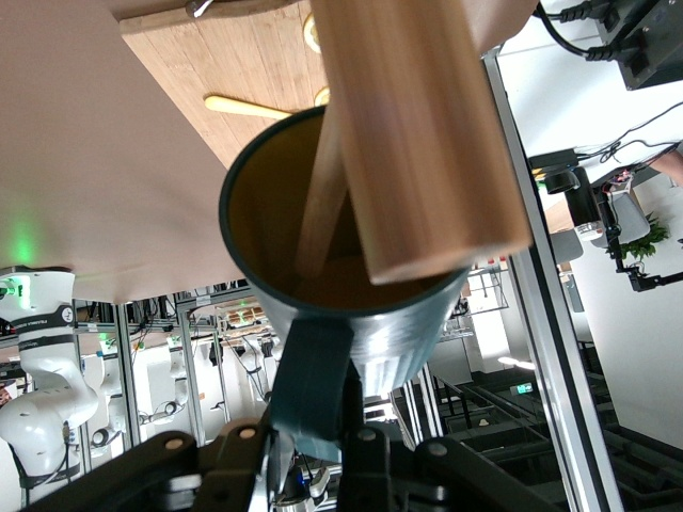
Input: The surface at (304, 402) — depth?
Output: Around 10.6 cm.
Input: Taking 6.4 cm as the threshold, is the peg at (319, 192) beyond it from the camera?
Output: Yes.
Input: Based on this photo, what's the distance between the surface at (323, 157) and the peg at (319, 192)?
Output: Around 1.9 cm.
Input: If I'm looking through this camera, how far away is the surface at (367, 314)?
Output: Around 10.8 cm.
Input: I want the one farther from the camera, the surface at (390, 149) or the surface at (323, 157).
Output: The surface at (323, 157).
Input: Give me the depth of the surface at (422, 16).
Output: Around 8.0 cm.
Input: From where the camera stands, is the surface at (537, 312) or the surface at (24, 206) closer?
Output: The surface at (537, 312).
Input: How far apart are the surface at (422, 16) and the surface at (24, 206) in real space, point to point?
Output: Around 77.7 cm.
